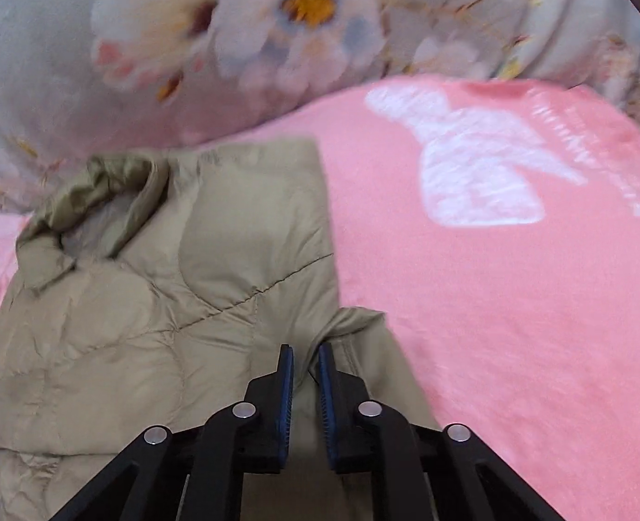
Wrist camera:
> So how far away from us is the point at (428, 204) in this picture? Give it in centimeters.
The point at (428, 204) has a depth from the camera of 19.3 centimeters.
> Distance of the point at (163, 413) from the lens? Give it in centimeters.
From the lens, the point at (163, 413) is about 10.2 centimeters away.
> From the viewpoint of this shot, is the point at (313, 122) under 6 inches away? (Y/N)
N
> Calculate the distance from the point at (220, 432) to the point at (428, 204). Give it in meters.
The direct distance between the point at (220, 432) and the point at (428, 204) works out to 0.188 meters.
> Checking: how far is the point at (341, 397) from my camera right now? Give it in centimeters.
The point at (341, 397) appears at a camera distance of 8.3 centimeters.
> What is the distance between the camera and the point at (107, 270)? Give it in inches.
The z-distance from the camera to the point at (107, 270) is 6.5 inches.
